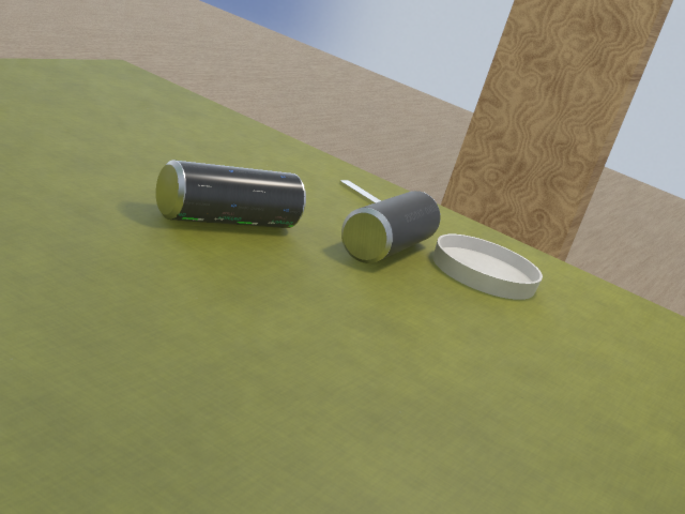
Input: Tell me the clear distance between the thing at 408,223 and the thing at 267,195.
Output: roughly 3.9cm
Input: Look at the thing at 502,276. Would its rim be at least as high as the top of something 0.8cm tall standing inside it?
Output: yes
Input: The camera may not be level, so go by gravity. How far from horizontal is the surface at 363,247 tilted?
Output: roughly 90 deg
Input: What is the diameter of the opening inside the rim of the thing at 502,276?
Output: roughly 10.8cm
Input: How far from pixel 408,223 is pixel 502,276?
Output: roughly 12.8cm
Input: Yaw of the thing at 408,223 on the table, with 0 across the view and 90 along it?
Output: roughly 63 deg
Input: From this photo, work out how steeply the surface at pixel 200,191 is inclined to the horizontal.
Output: roughly 66 deg
